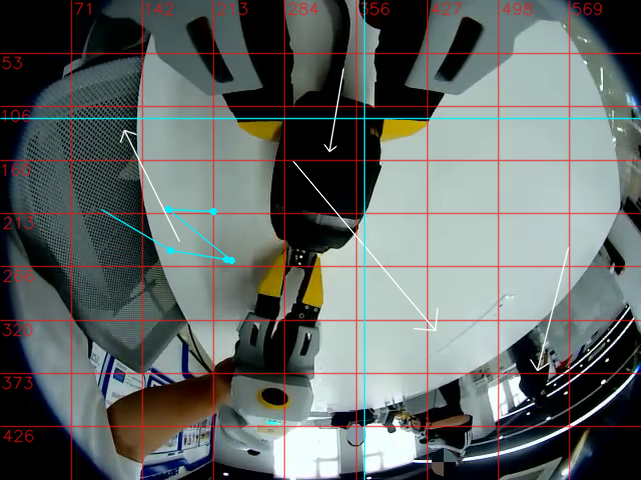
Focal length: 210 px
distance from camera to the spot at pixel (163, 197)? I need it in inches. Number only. 7
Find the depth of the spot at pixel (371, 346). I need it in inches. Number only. 15
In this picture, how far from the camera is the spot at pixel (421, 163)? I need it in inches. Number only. 6
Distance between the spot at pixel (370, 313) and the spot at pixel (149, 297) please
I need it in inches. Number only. 14
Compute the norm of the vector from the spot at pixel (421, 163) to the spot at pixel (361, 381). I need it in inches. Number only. 27
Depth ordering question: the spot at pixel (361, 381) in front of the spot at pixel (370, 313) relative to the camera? no
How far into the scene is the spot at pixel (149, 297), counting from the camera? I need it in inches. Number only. 10
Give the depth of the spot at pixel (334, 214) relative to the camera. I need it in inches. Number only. 3
